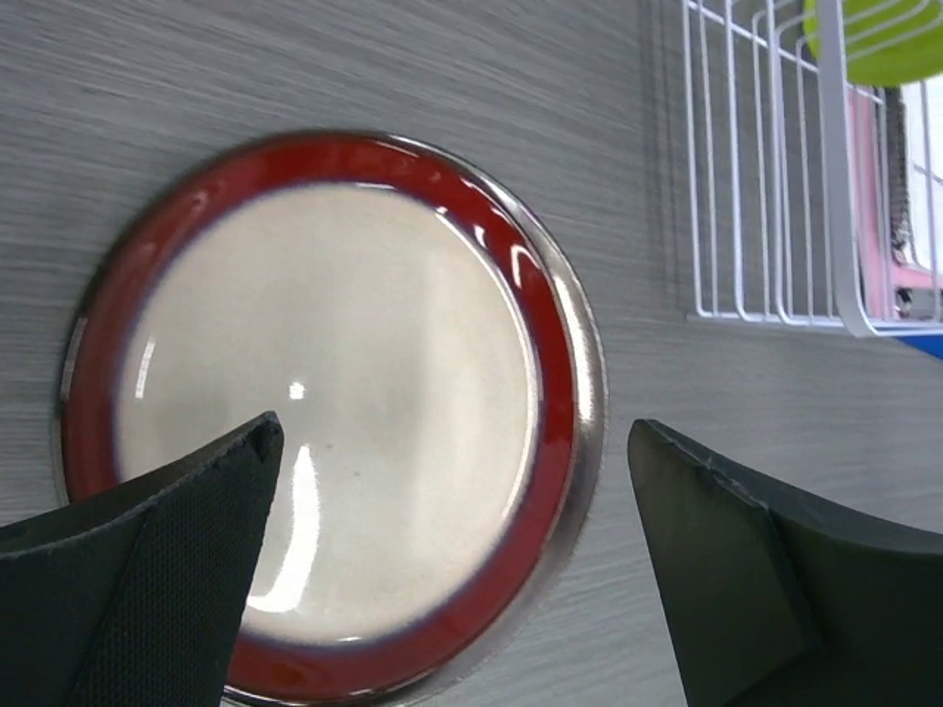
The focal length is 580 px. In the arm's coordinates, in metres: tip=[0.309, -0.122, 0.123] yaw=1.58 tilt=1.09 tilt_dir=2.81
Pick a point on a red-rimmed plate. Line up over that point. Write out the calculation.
Red-rimmed plate: at (348, 283)
Going straight down, the gripper lands at: (332, 426)
Error right in the picture ≈ 0.004 m
Error up in the picture ≈ 0.058 m
Picture right, in the arm's axes = (cos(yaw), sin(yaw)) = (cos(1.58), sin(1.58)) = (-0.009, 1.000)
Picture up, in the arm's axes = (-sin(yaw), cos(yaw)) = (-1.000, -0.009)
Move = error right × picture right + error up × picture up = 0.004 × (-0.009, 1.000) + 0.058 × (-1.000, -0.009) = (-0.058, 0.003) m
Target = tip + move = (0.309, -0.122) + (-0.058, 0.003) = (0.251, -0.119) m
Distance to move = √((-0.058)² + 0.003²) = 0.058 m
Lined up before moving (within 0.02 m)? 0.058 ≥ 0.02, so no
